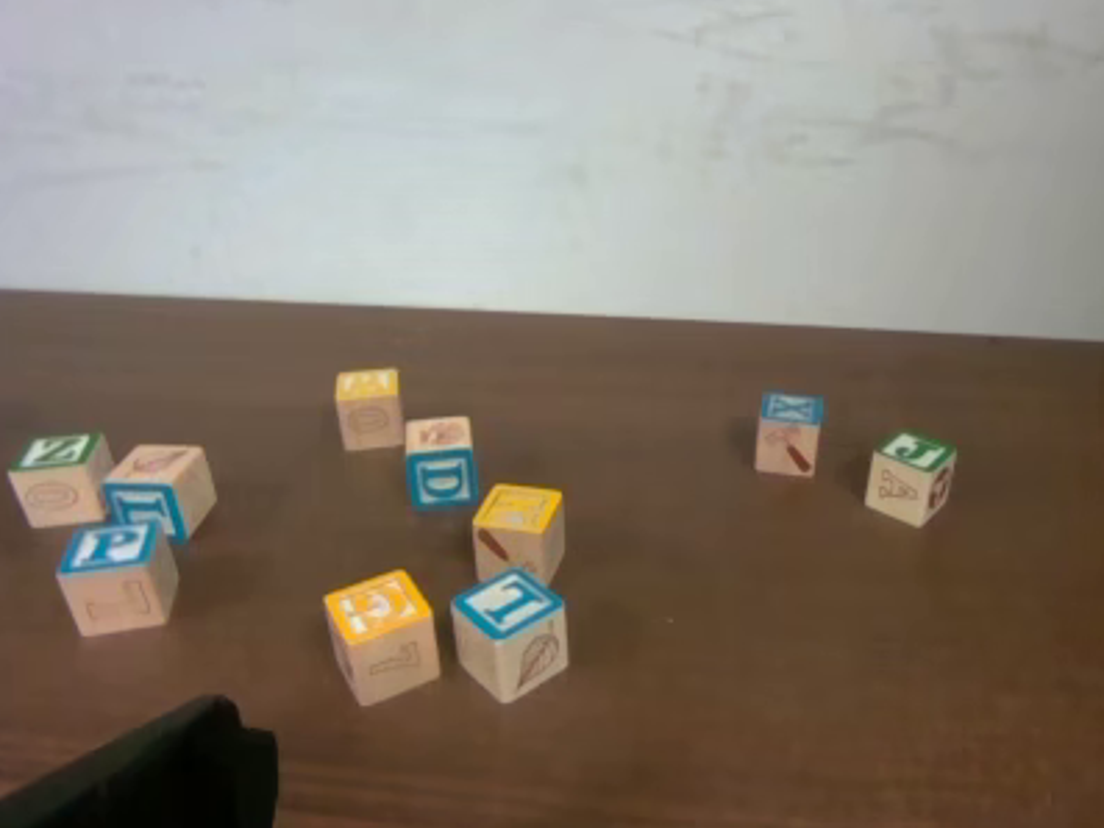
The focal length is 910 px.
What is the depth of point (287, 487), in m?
0.445
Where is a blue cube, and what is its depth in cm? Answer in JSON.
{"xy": [507, 632], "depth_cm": 31.6}
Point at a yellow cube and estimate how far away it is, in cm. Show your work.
Location: (382, 634)
Opposite edges: (366, 579), (403, 692)
Size in the image = √((403 − 366)² + (692 − 579)²) = 119 px
Real size ≈ 4.4 cm
Distance from the camera = focal length × real size ÷ size in the image = 910 × 4.4 ÷ 119 = 33.6 cm
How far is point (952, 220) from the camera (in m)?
0.616
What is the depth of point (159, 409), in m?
0.506
